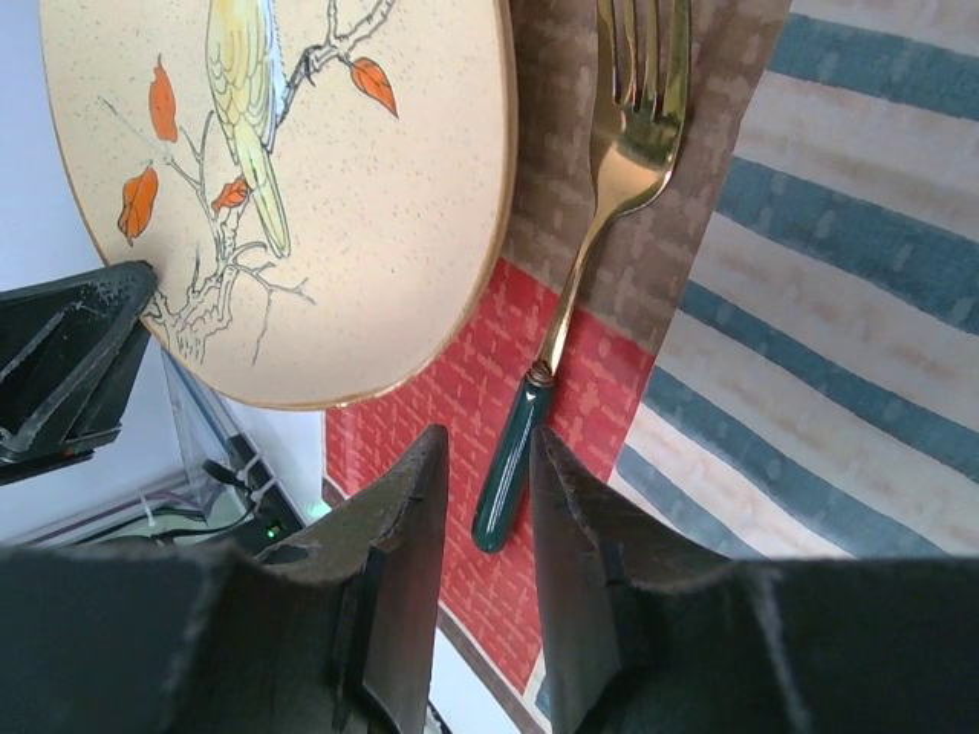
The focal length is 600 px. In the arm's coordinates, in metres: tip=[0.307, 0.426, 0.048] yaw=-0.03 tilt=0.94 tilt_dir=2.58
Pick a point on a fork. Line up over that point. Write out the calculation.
Fork: pixel (640, 113)
Spot straight below the gripper: (579, 390)
Offset right in the image: about 0.012 m
Offset up in the image: about 0.073 m
Image right, in the arm's axes = (cos(yaw), sin(yaw)) = (cos(-0.03), sin(-0.03)) = (1.000, -0.030)
Image up, in the arm's axes = (-sin(yaw), cos(yaw)) = (0.030, 1.000)
Move = offset right * image right + offset up * image up = 0.012 * (1.000, -0.030) + 0.073 * (0.030, 1.000) = (0.014, 0.073) m
Target = tip + move = (0.307, 0.426) + (0.014, 0.073) = (0.321, 0.499) m
Distance to move = sqrt(0.014^2 + 0.073^2) = 0.074 m
Lined up before the move (within 0.02 m)? 0.074 >= 0.02, so no
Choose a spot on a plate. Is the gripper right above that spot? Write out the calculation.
Plate: pixel (303, 161)
Spot straight below the gripper: (579, 390)
Offset right in the image: about -0.096 m
Offset up in the image: about 0.054 m
Image right, in the arm's axes = (cos(yaw), sin(yaw)) = (cos(-0.03), sin(-0.03)) = (1.000, -0.030)
Image up, in the arm's axes = (-sin(yaw), cos(yaw)) = (0.030, 1.000)
Move = offset right * image right + offset up * image up = -0.096 * (1.000, -0.030) + 0.054 * (0.030, 1.000) = (-0.094, 0.057) m
Target = tip + move = (0.307, 0.426) + (-0.094, 0.057) = (0.213, 0.483) m
Distance to move = sqrt((-0.094)^2 + 0.057^2) = 0.110 m
Lined up (within 0.02 m)? 0.110 >= 0.02, so no
